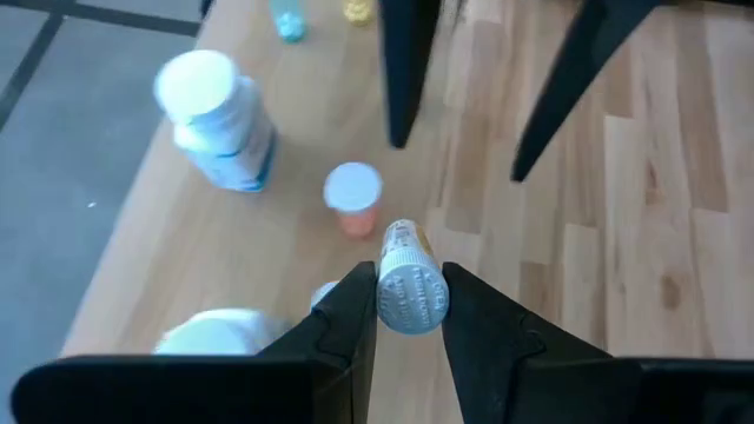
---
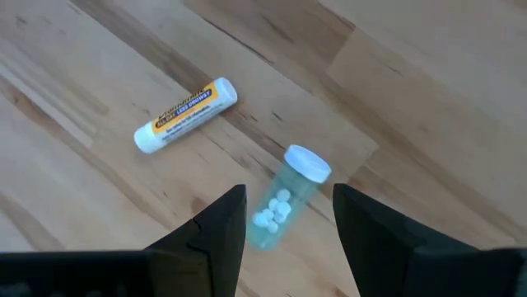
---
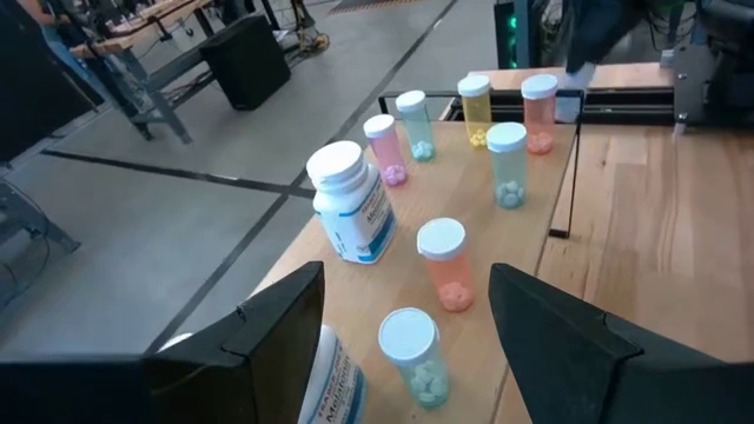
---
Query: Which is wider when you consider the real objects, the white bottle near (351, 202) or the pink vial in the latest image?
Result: the white bottle
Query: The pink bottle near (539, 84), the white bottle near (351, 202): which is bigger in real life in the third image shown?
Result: the white bottle
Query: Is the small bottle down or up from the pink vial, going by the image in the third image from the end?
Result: up
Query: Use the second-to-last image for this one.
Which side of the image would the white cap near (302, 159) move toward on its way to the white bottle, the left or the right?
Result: left
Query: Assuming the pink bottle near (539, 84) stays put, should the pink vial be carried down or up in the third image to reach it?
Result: up
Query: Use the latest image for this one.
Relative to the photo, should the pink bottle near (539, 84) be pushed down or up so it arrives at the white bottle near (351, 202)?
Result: down
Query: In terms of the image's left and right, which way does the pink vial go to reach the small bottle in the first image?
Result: left
